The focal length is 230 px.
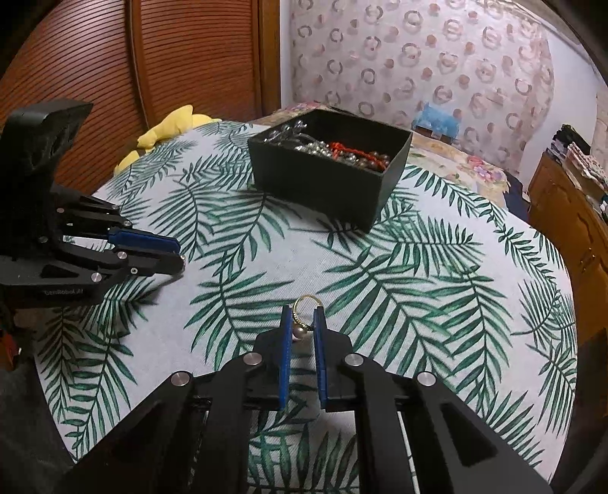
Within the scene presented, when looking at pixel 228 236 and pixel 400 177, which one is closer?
pixel 228 236

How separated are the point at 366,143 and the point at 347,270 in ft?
0.572

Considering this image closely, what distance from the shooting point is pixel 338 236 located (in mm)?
191

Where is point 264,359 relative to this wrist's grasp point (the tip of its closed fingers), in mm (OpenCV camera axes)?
(-16, 2, -48)

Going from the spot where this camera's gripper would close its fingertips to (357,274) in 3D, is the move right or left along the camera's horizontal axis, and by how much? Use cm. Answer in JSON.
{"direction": "right", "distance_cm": 3.8}

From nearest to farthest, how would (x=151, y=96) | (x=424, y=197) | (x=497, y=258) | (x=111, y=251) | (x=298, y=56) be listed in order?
1. (x=111, y=251)
2. (x=497, y=258)
3. (x=424, y=197)
4. (x=151, y=96)
5. (x=298, y=56)

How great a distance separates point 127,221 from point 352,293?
0.182 metres

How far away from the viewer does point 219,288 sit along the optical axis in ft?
0.528

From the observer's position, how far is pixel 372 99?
5.326ft

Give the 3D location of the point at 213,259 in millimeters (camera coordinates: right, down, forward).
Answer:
(-71, 3, 178)

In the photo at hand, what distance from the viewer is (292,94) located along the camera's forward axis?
6.401 ft

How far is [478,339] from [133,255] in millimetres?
251

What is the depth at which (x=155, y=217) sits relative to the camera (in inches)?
8.44

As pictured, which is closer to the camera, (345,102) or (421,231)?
(421,231)

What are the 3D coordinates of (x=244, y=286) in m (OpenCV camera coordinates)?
(-0.042, 0.022, 0.162)

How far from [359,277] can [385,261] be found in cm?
2.7

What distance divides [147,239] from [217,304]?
2.94 inches

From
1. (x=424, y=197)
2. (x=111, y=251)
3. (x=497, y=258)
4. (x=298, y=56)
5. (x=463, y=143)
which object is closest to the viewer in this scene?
(x=111, y=251)

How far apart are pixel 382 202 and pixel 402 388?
0.520ft

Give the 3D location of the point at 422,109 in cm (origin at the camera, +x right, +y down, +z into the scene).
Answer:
(98.0, -120.4, 145.6)

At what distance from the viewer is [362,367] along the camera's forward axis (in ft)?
0.245

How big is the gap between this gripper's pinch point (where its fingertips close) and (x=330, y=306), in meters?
0.028

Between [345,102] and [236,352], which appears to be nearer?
[236,352]

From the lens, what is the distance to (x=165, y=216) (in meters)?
0.215

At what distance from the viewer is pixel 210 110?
931 millimetres

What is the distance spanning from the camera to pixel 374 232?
7.63 inches

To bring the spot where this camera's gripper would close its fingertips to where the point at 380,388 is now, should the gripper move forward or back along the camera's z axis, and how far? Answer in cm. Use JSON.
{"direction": "back", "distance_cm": 6.5}
